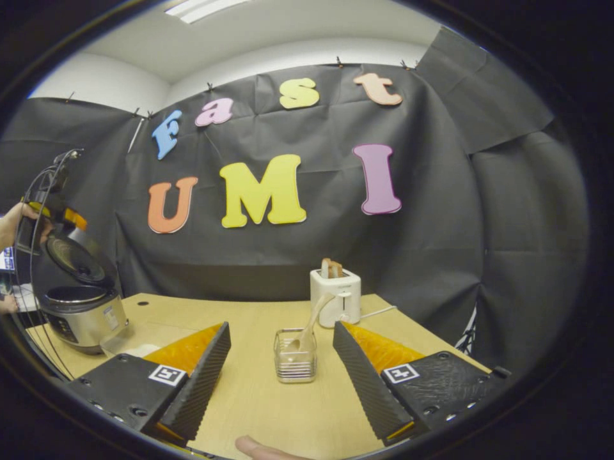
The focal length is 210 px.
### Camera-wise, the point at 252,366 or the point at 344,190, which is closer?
The point at 252,366, I think.

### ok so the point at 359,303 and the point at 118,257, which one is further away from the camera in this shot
It's the point at 118,257.

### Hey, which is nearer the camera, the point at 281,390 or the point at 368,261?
The point at 281,390, by the look of it.

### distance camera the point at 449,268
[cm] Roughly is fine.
69 centimetres, roughly.

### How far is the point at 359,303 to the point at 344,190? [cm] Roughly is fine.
That's roughly 46 centimetres.

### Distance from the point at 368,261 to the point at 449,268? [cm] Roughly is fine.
That's roughly 36 centimetres.

